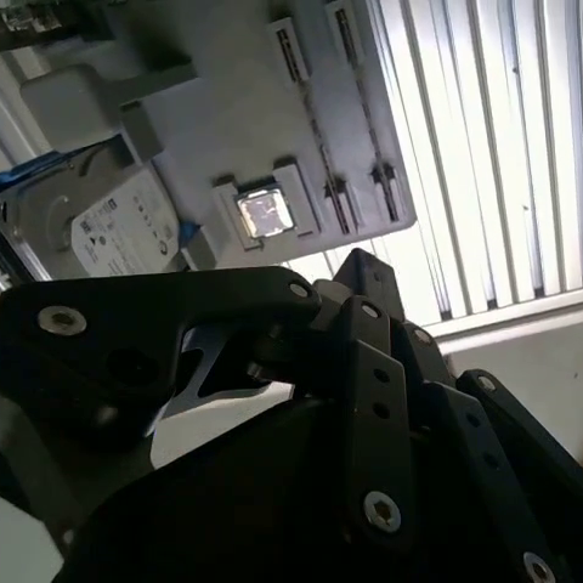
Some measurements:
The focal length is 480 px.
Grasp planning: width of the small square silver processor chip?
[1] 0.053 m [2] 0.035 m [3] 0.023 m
[2] 0.035 m
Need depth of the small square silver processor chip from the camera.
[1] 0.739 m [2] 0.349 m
[2] 0.349 m
